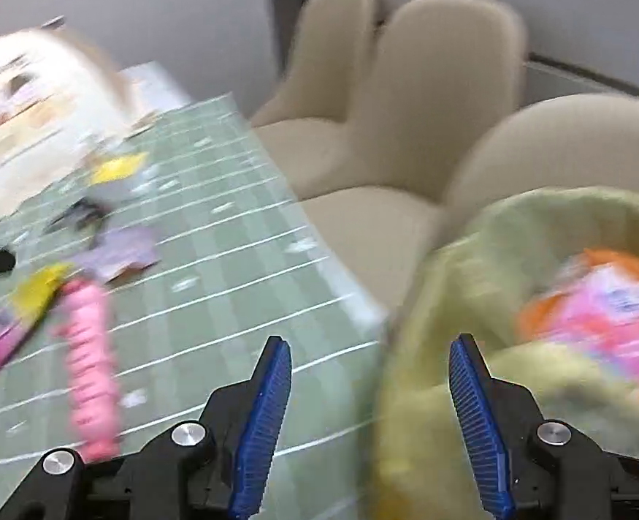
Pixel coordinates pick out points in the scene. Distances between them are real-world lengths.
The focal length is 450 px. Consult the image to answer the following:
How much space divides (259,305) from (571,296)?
207mm

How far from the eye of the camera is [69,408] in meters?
0.26

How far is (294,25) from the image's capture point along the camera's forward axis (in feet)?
5.79

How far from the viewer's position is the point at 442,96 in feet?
2.68

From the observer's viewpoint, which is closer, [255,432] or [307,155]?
[255,432]

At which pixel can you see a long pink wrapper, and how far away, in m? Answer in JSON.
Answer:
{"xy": [90, 366], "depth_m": 0.259}

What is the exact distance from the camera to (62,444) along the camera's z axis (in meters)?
0.24

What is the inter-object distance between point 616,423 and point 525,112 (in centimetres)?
26.1

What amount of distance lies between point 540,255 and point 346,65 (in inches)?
42.92

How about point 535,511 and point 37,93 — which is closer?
point 535,511

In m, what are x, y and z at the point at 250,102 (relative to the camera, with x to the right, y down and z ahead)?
(-0.367, -0.797, 2.192)

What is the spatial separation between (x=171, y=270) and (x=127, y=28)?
190.0cm

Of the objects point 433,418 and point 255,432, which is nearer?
point 255,432

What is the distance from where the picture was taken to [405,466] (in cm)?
20.0

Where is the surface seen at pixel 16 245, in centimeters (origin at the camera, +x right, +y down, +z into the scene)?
(-35.4, -1.2, 43.9)

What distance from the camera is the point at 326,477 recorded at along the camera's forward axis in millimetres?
227

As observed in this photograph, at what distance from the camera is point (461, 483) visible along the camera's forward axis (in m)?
0.17

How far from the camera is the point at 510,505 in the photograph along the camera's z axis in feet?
0.20

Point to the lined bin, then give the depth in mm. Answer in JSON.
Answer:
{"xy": [441, 299], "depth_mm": 266}
